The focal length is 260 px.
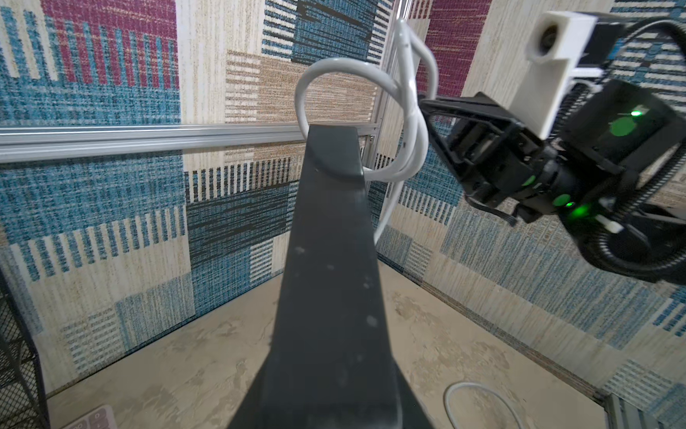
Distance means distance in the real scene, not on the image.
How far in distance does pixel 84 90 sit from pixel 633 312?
3.220 feet

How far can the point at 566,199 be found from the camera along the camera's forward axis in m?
0.284

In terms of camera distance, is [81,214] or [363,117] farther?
[363,117]

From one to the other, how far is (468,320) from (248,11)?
0.810 m

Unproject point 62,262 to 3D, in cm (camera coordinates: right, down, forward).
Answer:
(-37.8, 6.0, 33.1)

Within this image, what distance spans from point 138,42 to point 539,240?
0.821 metres

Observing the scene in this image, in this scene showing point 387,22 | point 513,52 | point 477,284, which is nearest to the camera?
point 513,52

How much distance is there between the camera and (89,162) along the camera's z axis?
1.027ft

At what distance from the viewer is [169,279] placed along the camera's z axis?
0.477 metres

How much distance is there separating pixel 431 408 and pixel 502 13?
767mm

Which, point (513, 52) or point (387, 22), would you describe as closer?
point (513, 52)

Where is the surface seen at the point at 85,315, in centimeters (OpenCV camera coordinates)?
(-39.2, 14.4, 37.9)

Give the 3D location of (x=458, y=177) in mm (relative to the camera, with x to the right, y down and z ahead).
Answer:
(112, -34, 258)

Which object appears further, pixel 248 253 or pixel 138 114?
pixel 248 253

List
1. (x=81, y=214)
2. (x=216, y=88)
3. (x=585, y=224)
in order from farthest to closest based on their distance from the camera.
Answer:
1. (x=216, y=88)
2. (x=81, y=214)
3. (x=585, y=224)

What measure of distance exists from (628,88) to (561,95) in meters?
0.074

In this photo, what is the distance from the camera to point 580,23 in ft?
0.655

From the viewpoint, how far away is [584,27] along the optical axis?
20.0 cm

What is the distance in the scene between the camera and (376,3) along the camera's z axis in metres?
0.613

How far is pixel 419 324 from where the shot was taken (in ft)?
2.194

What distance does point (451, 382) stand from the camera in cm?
55.4

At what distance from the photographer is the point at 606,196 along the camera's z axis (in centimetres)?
26.6

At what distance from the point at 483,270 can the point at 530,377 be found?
0.232 metres
